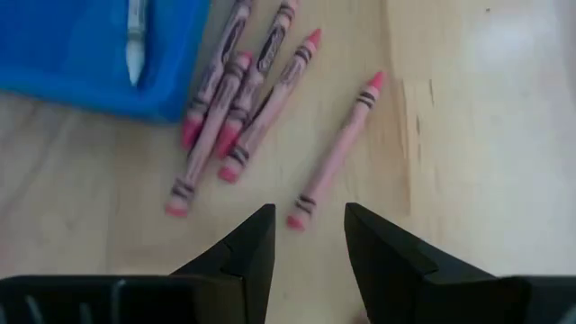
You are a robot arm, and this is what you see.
- the blue tray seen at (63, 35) horizontal side vs hand: left
- finger-to-pinkish-red crayon seen at (243, 109) gap (centimeters): 5.9
- fingers to the blue tray forward along the gripper's axis (centimeters): 5.2
- axial distance tip to the pink crayon seen at (304, 206) (centimeters): 2.0
- the blue tray up/down from approach axis (gripper frame) (centimeters; use signs: + is down): -6.4
